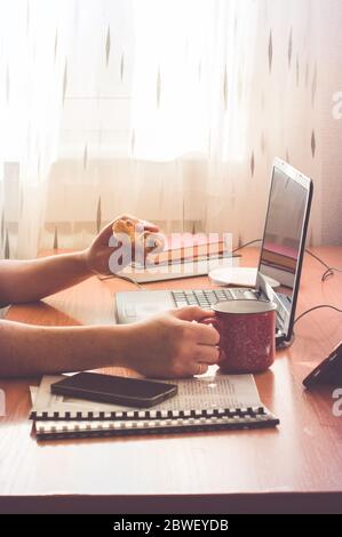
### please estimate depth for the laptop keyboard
Around 2.12 m

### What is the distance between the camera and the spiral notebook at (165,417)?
Around 1.58 m

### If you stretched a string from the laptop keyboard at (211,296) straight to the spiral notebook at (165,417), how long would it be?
Around 0.56 m

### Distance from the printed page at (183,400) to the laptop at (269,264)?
Around 0.47 m

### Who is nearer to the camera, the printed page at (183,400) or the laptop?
The printed page

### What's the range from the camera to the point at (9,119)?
Around 2.57 m

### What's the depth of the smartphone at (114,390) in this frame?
Around 1.62 m

